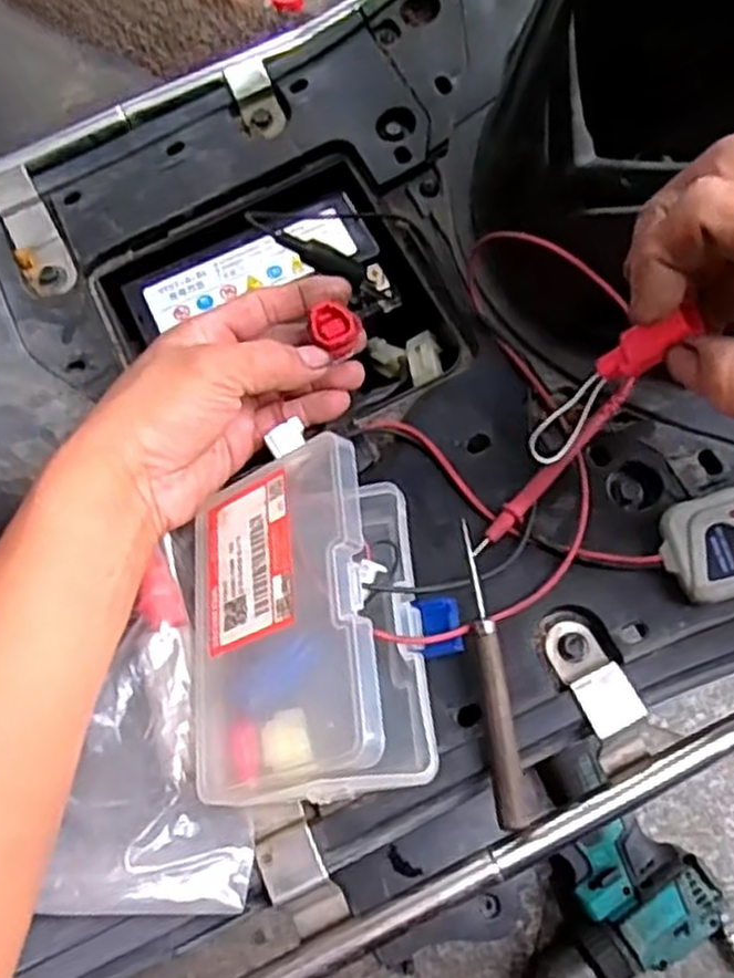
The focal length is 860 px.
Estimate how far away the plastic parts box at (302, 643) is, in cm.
35.2
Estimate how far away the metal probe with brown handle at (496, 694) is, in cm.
37.2
